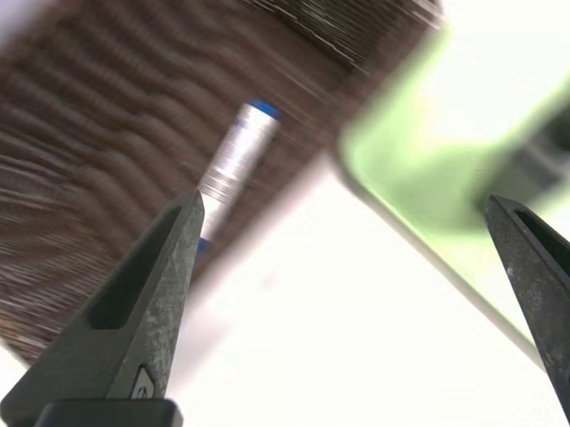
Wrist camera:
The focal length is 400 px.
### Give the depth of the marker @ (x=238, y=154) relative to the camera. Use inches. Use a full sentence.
By my estimate, the marker @ (x=238, y=154) is 11.8in from the camera.

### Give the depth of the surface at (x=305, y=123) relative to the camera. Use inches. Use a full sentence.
By my estimate, the surface at (x=305, y=123) is 11.9in from the camera.

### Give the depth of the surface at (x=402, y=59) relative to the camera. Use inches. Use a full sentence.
By my estimate, the surface at (x=402, y=59) is 7.9in from the camera.

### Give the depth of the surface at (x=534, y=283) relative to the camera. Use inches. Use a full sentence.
By my estimate, the surface at (x=534, y=283) is 3.7in from the camera.

